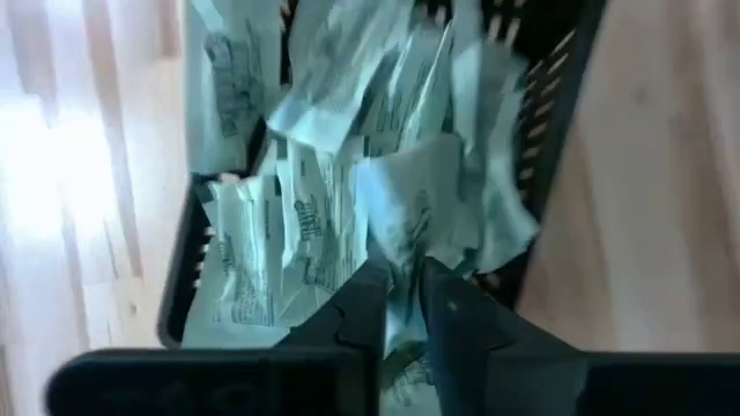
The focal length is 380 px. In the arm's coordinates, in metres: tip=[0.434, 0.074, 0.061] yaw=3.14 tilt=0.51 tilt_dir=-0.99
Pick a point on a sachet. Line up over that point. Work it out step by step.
Sachet: at (407, 220)
Spot straight below the gripper: (407, 276)
Gap right in the image ≈ 0.002 m
Gap up in the image ≈ 0.016 m
Image right, in the arm's axes = (cos(yaw), sin(yaw)) = (cos(3.14), sin(3.14)) = (-1.000, 0.002)
Image up, in the arm's axes = (-sin(yaw), cos(yaw)) = (-0.002, -1.000)
Move = gap right * image right + gap up * image up = 0.002 * (-1.000, 0.002) + 0.016 * (-0.002, -1.000) = (-0.002, -0.016) m
New position = tip + move = (0.434, 0.074) + (-0.002, -0.016) = (0.432, 0.058) m
Distance to move = sqrt((-0.002)^2 + (-0.016)^2) = 0.016 m
Lined up before the move (within 0.02 m)? 0.016 < 0.02, so yes
